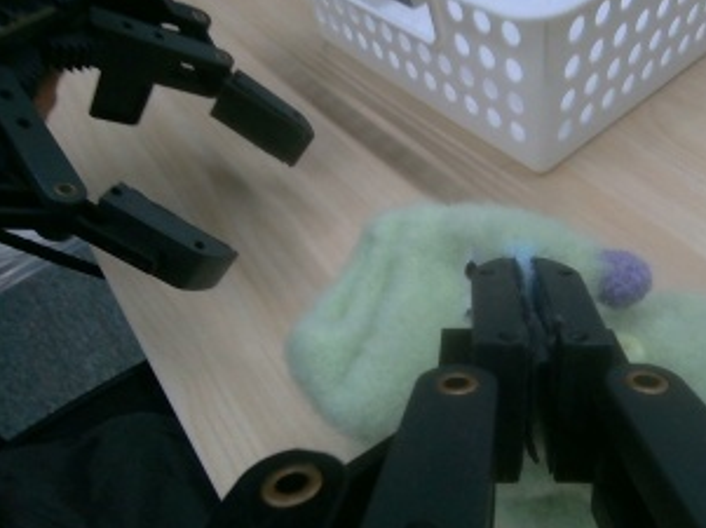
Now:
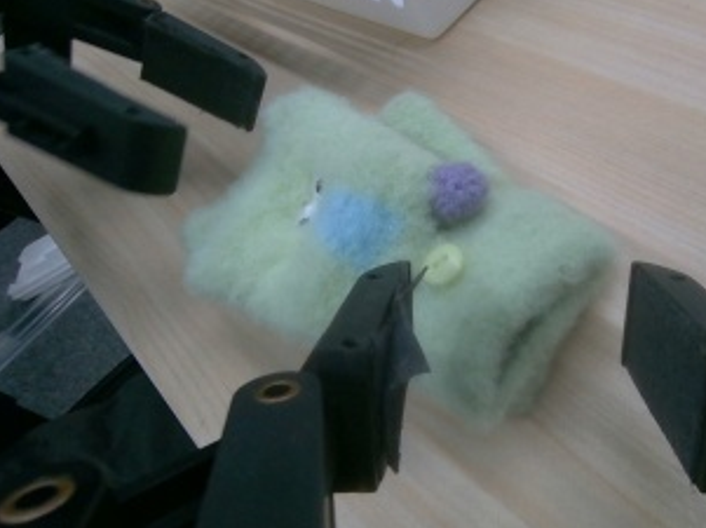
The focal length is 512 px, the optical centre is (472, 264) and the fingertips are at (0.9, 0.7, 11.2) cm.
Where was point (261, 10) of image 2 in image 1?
[361, 92]
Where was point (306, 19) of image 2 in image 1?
[411, 118]
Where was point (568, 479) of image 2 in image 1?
out of view
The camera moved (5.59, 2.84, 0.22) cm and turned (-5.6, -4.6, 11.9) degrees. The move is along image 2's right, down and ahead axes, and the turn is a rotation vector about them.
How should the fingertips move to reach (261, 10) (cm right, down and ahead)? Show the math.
In image 1: (361, 92)
Lens distortion: small
Without the rotation = (361, 92) rotated by (5.6, 4.6, -11.9) degrees = (361, 61)
Parallax in x = 361 − 261 = 100 px
Pixels from centre = 361 − 472 = -111 px
Depth = (focal length × move right − pixels from centre × move ahead) ÷ parallax = (512 × 5.59 − (-111) × 0.22) ÷ 100 = (2862.08 − (-24.42)) ÷ 100 = 2886.5 ÷ 100 = 28.9 cm
Right of the camera ≈ -12.0 cm
Down from the camera ≈ -14.6 cm
Offset = (right, down, depth) − fingertips = (-12.0, -14.6, 28.9) − (0.9, 0.7, 11.2) = (-12.9, -15.3, 17.7) cm
Would the fingertips close on that exact spot? no
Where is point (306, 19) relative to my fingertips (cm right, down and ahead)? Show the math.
In image 1: (411, 118)
Lens distortion: small
Without the rotation = (411, 118) rotated by (5.6, 4.6, -11.9) degrees = (416, 76)
Parallax in x = 416 − 306 = 110 px
Pixels from centre = 416 − 472 = -56 px
Depth = (focal length × move right − pixels from centre × move ahead) ÷ parallax = (512 × 5.59 − (-56) × 0.22) ÷ 110 = (2862.08 − (-12.32)) ÷ 110 = 2874.4 ÷ 110 = 26.1 cm
Right of the camera ≈ -8.6 cm
Down from the camera ≈ -12.6 cm
Offset = (right, down, depth) − fingertips = (-8.6, -12.6, 26.1) − (0.9, 0.7, 11.2) = (-9.5, -13.3, 14.9) cm
Would the fingertips close on that exact spot? no
